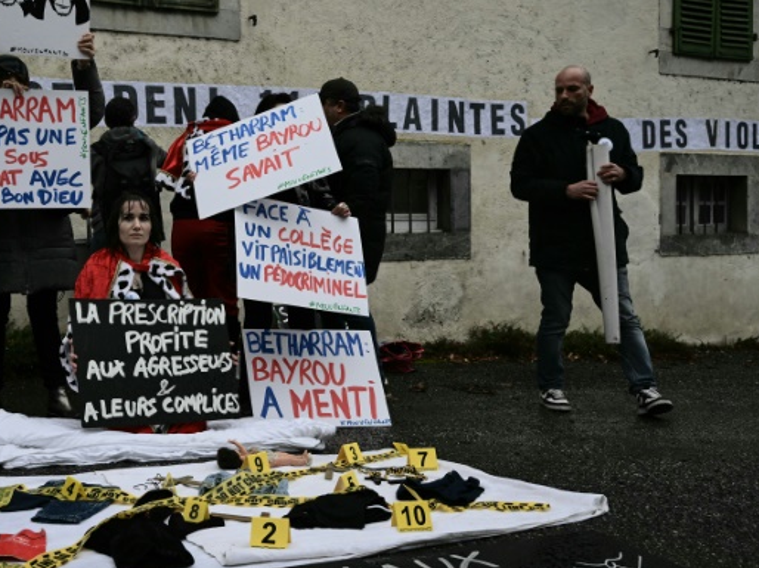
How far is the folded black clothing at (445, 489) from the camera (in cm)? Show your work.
Endpoints: (402, 482), (482, 493)
Physical size ~ 30.3 cm
Apparent size = sqrt((482 - 402)**2 + (493 - 482)**2) = 81 px
Focal length ~ 1030 px
Depth = focal length * physical size / apparent size = 1030 * 30.3 / 81 = 385.3 cm
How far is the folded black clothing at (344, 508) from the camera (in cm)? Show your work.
Endpoints: (289, 522), (388, 504)
Physical size ~ 34.6 cm
Apparent size = sqrt((388 - 289)**2 + (522 - 504)**2) = 101 px
Depth = focal length * physical size / apparent size = 1030 * 34.6 / 101 = 352.9 cm
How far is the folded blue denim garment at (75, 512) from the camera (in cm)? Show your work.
Endpoints: (31, 520), (110, 504)
Physical size ~ 28.6 cm
Apparent size = sqrt((110 - 31)**2 + (520 - 504)**2) = 81 px
Depth = focal length * physical size / apparent size = 1030 * 28.6 / 81 = 363.7 cm
